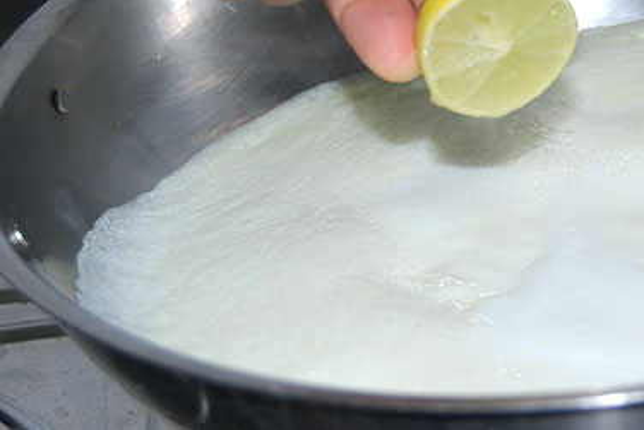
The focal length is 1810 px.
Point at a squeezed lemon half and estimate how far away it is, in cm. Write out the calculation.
Position in the image: (492, 40)
Edge pixels: (420, 64), (572, 11)
Span in pixels = √((572 - 420)² + (64 - 11)²) = 161 px
Real span ≈ 4.3 cm
Depth = focal length · real span / span in pixels = 1810 · 4.3 / 161 = 48.3 cm
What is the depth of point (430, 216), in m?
0.50
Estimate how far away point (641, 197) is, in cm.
49.2
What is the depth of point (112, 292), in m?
0.48
